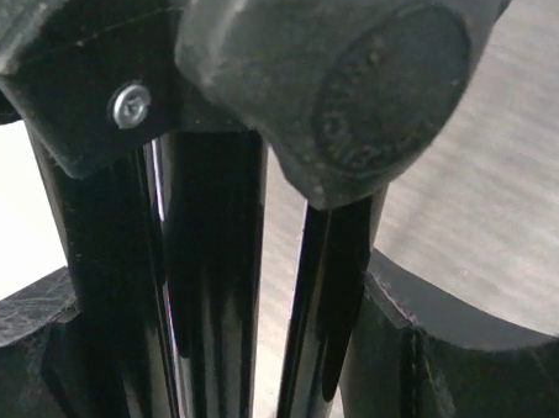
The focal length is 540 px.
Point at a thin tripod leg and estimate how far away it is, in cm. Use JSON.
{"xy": [211, 163], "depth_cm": 8.5}
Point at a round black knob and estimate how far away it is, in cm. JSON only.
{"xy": [335, 33], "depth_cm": 6.0}
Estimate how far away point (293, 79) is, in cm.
6.1
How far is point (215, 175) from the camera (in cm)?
8.6
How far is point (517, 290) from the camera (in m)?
0.314
